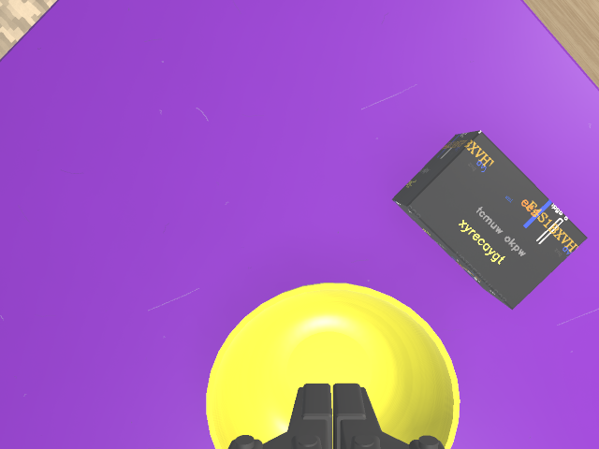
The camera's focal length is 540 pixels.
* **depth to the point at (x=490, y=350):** 12.4 in
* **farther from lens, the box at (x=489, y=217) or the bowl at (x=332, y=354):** The bowl
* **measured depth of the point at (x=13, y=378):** 12.7 in
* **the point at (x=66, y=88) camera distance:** 11.8 in
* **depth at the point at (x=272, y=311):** 11.4 in
